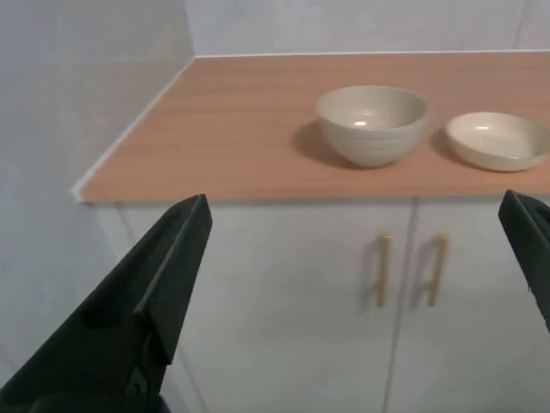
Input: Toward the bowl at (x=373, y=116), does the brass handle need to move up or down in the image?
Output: Up
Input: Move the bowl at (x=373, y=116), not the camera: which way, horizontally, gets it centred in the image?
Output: Left
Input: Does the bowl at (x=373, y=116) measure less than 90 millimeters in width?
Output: No
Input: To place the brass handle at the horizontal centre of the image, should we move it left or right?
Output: Left
